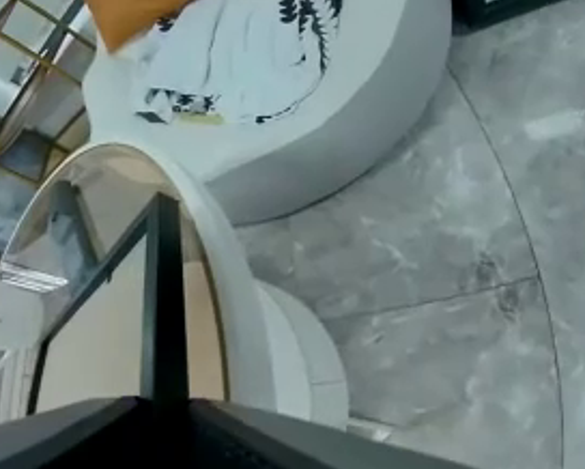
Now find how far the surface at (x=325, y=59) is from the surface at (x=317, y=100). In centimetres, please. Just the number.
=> 7.3
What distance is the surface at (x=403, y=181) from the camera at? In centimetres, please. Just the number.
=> 60.5
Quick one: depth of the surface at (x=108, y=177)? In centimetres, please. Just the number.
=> 32.3
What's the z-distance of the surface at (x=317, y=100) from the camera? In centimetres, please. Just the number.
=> 53.5
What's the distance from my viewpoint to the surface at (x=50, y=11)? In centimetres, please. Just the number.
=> 95.3
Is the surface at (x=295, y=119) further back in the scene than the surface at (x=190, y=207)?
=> yes
